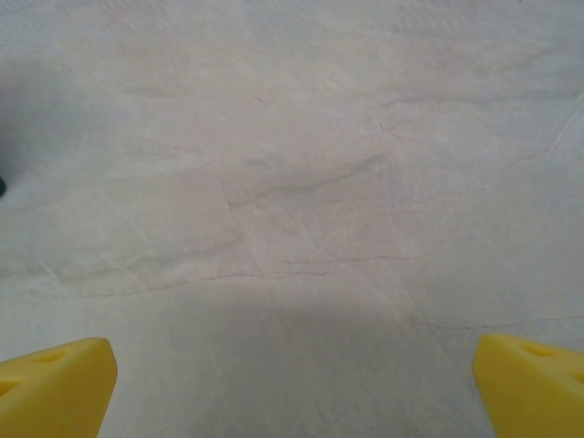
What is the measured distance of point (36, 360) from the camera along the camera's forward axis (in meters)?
0.078

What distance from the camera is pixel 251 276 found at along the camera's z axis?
17.0 cm

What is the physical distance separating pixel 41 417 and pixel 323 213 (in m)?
0.144

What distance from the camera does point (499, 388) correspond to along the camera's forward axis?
0.274 feet

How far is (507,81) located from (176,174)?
0.772 feet

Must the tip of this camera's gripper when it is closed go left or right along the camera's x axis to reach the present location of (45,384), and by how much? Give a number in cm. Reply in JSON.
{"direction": "left", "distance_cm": 4.9}

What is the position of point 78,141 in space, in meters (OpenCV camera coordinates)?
(-0.139, -0.052, 0.236)

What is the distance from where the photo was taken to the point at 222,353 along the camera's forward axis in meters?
0.150

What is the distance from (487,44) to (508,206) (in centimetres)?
16.7

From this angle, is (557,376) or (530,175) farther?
(530,175)

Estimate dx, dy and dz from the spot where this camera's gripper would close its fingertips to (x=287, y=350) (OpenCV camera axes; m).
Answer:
(-0.001, 0.019, 0.056)

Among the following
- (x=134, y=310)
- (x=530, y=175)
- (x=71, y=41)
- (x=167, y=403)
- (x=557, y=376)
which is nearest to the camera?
(x=557, y=376)

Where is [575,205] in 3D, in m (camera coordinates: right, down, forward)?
(0.150, -0.008, 0.185)

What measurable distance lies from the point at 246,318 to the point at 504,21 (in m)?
0.325

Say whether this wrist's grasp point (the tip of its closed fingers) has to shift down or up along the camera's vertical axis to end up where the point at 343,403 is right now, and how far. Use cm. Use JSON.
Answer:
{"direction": "down", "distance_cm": 3.5}

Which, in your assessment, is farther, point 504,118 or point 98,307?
point 504,118

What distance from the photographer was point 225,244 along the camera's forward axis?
0.597ft

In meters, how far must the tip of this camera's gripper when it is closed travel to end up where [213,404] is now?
0.066

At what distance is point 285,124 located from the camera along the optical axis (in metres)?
0.235

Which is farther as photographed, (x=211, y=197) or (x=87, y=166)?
(x=87, y=166)

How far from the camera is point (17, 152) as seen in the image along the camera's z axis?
23.2cm

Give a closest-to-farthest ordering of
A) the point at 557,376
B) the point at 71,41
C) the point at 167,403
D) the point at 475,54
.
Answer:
the point at 557,376, the point at 167,403, the point at 475,54, the point at 71,41

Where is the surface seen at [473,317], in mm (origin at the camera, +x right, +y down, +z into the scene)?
(80, 42, 153)

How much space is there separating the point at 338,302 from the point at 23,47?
0.357m

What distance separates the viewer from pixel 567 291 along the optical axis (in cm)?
15.8

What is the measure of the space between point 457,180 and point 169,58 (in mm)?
240

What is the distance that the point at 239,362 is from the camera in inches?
5.80
